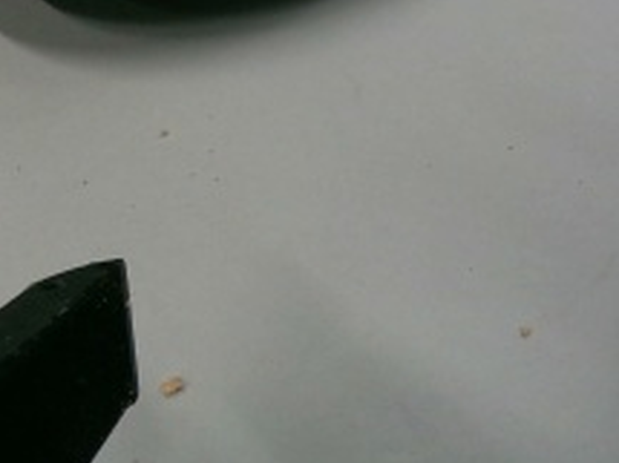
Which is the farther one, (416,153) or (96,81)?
(96,81)

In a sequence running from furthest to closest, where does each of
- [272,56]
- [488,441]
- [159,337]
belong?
[272,56] > [159,337] > [488,441]

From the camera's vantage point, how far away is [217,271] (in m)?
0.140

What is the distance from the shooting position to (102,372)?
0.263ft

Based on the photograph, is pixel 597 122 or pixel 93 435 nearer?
pixel 93 435

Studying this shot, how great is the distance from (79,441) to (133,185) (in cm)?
9.6

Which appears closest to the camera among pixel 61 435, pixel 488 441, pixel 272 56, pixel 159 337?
pixel 61 435

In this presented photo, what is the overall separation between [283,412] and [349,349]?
1.7 cm

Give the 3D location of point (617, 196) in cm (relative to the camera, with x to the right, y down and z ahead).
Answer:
(6.5, -0.7, 12.5)

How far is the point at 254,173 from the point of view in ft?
0.507

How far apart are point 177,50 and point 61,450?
0.144 meters

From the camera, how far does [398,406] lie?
0.112m

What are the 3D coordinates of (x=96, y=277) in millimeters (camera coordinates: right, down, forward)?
(-26, 6, 82)

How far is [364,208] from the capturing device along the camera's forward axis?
14.0 cm

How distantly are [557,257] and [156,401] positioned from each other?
83mm

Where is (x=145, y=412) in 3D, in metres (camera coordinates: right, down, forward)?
(-0.031, 0.035, 0.124)

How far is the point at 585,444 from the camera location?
0.100 m

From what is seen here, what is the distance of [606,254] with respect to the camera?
118mm

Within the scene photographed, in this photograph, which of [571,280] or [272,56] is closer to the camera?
[571,280]

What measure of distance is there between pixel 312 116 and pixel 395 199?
37mm

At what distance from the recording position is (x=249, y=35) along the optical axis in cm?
18.8

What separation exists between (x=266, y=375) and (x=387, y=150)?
60 millimetres

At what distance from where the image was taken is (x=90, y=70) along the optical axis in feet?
0.643
